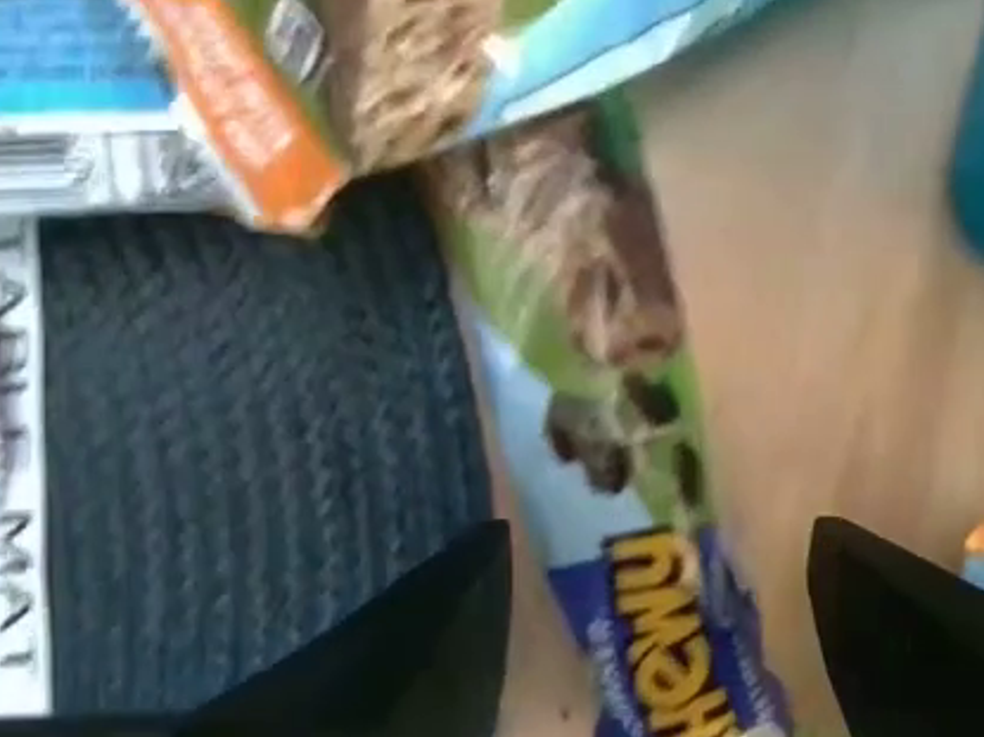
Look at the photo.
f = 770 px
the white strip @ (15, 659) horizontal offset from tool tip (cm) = left 8.9
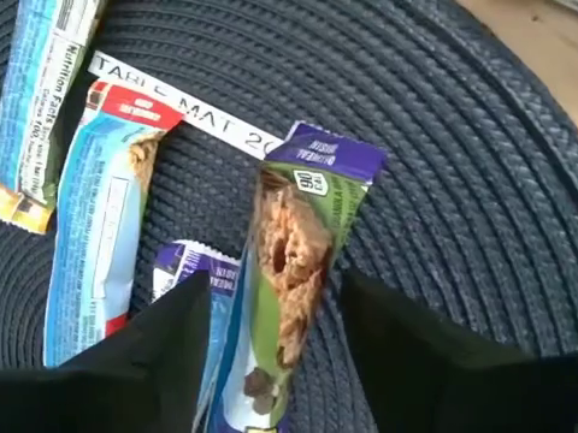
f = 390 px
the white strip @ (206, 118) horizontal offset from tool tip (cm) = left 2.2
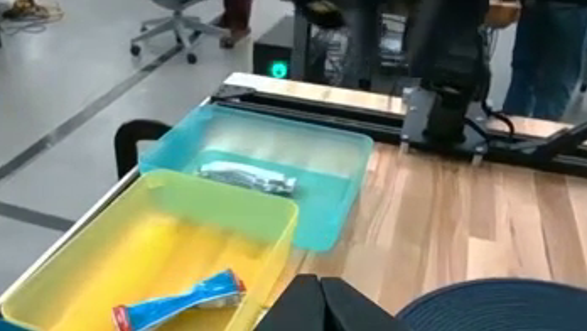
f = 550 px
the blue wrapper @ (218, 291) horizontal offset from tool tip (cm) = left 6.9
